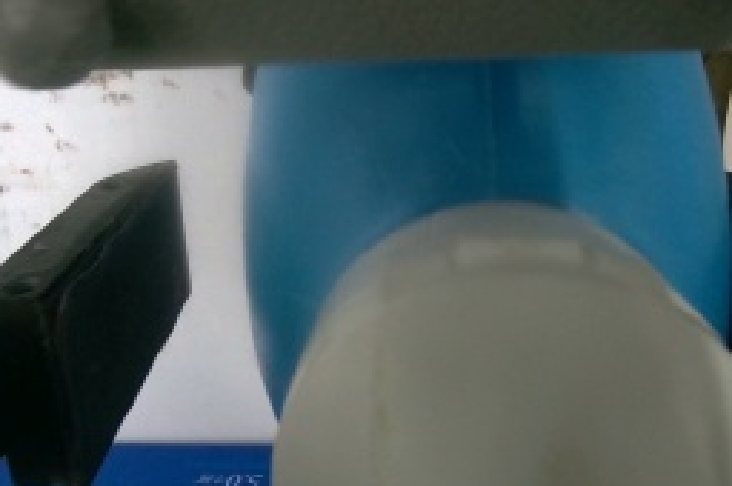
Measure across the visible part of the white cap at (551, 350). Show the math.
Physical size ~ 3.8 cm
Endpoints: (307, 350), (724, 350)
Size in pixels = 724 - 307 = 417 px
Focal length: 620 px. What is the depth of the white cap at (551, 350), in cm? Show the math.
Depth = focal length * physical size / size in pixels = 620 * 3.8 / 417 = 5.6 cm
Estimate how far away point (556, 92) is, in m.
0.074
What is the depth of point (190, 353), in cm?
32.7
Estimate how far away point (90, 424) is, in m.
0.075
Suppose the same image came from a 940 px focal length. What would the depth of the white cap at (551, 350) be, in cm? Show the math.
Depth = focal length * physical size / size in pixels = 940 * 3.8 / 417 = 8.6 cm
